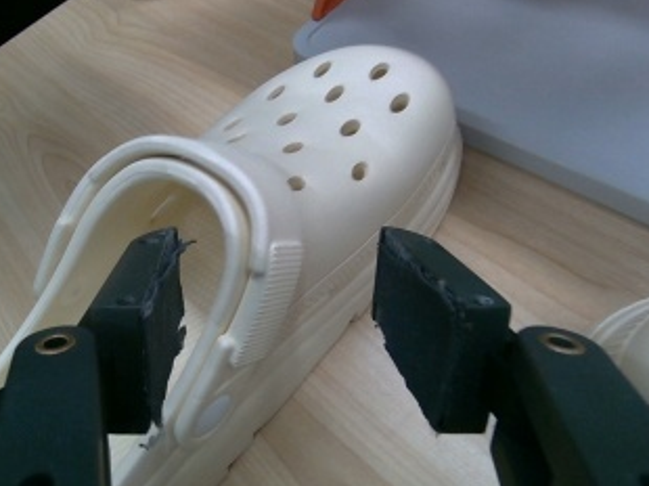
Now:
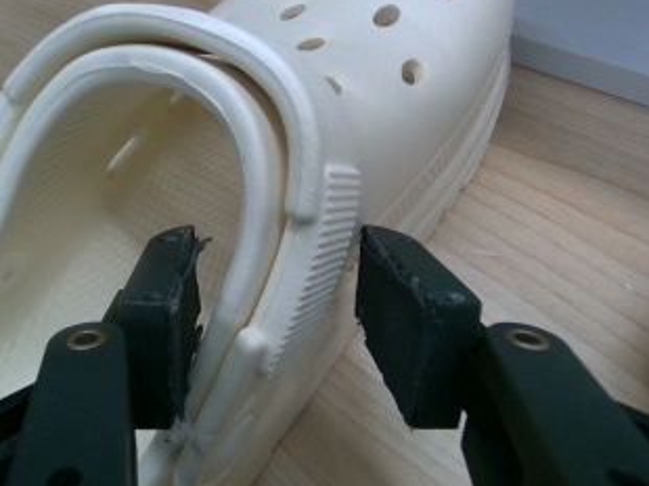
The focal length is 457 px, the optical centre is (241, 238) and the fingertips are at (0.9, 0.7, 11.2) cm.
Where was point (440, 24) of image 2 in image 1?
[387, 135]
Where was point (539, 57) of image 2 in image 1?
[494, 148]
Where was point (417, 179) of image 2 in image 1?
[365, 244]
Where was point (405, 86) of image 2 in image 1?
[353, 182]
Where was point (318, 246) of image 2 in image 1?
[266, 289]
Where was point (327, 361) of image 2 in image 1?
[299, 373]
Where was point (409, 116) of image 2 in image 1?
[353, 203]
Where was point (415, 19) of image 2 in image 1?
[369, 132]
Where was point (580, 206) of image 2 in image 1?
[511, 269]
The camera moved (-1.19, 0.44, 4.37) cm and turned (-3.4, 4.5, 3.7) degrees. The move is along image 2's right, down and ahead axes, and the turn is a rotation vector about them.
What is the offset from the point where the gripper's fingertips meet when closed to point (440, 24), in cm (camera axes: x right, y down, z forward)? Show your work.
Same point in image 1: (387, 135)
Lens distortion: small
Corrected for the turn = (387, 135) rotated by (3.4, -4.5, -3.7) degrees = (343, 101)
Disparity in x = 343 - 440 = -97 px
Pixels from centre = 343 - 241 = 102 px
Depth = (focal length · move right - pixels from centre · move ahead) / disparity = (457 · (-1.19) - 102 · 4.37) / (-97) = (-543.83 - 445.74) / (-97) = -989.57 / (-97) = 10.2 cm
Right of the camera = (x - centre x) · depth / focal length = (440 - 241) · 10.2 / 457 = 4.4 cm
Down from the camera = (y - centre y) · depth / focal length = (24 - 238) · 10.2 / 457 = -4.8 cm
Offset = (right, down, depth) - fingertips = (4.4, -4.8, 10.2) - (0.9, 0.7, 11.2) = (3.5, -5.5, -1.0) cm
Would closing now pinch that exact spot? no
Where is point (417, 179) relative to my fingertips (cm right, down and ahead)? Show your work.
Same point in image 1: (365, 244)
Lens distortion: small
Corrected for the turn = (365, 244) rotated by (3.4, -4.5, -3.7) degrees = (327, 210)
Disparity in x = 327 - 417 = -90 px
Pixels from centre = 327 - 241 = 86 px
Depth = (focal length · move right - pixels from centre · move ahead) / disparity = (457 · (-1.19) - 86 · 4.37) / (-90) = (-543.83 - 375.82) / (-90) = -919.65 / (-90) = 10.2 cm
Right of the camera = (x - centre x) · depth / focal length = (417 - 241) · 10.2 / 457 = 3.9 cm
Down from the camera = (y - centre y) · depth / focal length = (179 - 238) · 10.2 / 457 = -1.3 cm
Offset = (right, down, depth) - fingertips = (3.9, -1.3, 10.2) - (0.9, 0.7, 11.2) = (3.0, -2.0, -1.0) cm
Would closing now pinch that exact spot? no
